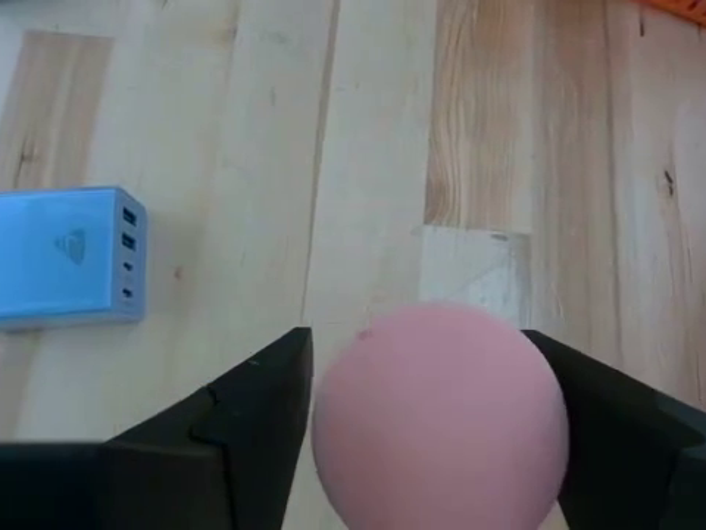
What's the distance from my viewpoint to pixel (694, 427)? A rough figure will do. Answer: Pixel (694, 427) sits about 6 cm away.
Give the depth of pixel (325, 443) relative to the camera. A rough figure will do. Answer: Somewhere near 8 cm.
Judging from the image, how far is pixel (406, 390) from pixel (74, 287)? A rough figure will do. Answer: About 13 cm apart.
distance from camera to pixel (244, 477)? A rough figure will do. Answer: 7 cm.
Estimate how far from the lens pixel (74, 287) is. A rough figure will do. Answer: Maybe 16 cm.
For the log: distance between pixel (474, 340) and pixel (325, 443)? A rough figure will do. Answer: 3 cm
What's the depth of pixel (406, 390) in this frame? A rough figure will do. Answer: I'd estimate 8 cm.
